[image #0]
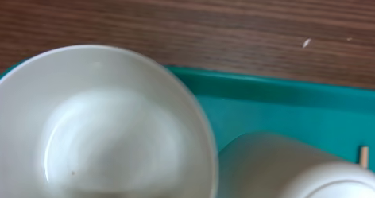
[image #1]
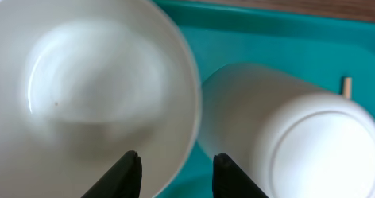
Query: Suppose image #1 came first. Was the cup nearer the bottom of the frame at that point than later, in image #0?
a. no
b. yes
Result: a
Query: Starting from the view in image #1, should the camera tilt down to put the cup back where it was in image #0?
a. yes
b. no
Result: b
